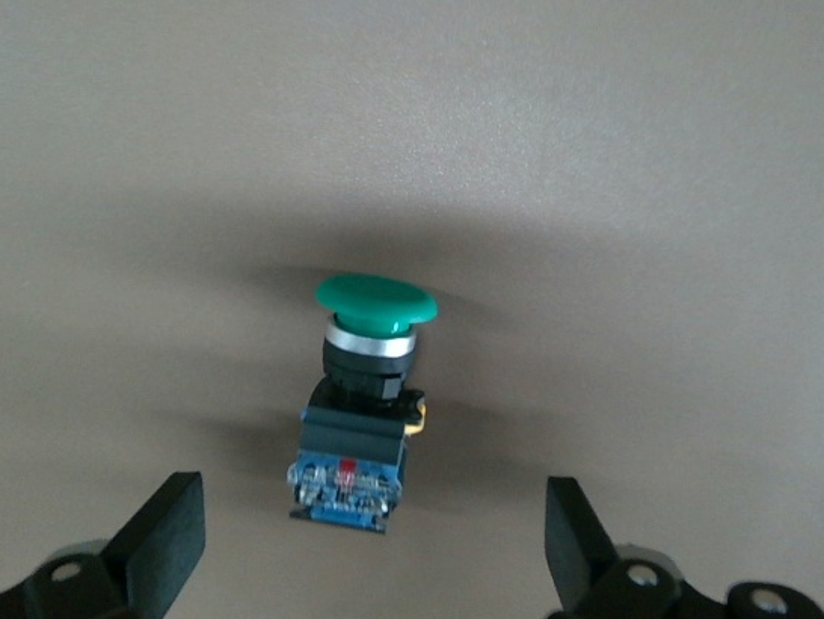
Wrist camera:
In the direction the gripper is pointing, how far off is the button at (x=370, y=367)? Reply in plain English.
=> The forward distance from the fingertips along the approach axis to the button at (x=370, y=367) is 2.1 cm.
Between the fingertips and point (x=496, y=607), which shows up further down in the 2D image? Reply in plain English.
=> In the 2D image, point (x=496, y=607) appears further down.
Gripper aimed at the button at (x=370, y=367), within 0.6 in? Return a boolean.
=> False
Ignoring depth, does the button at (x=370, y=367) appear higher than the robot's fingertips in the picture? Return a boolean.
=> True.
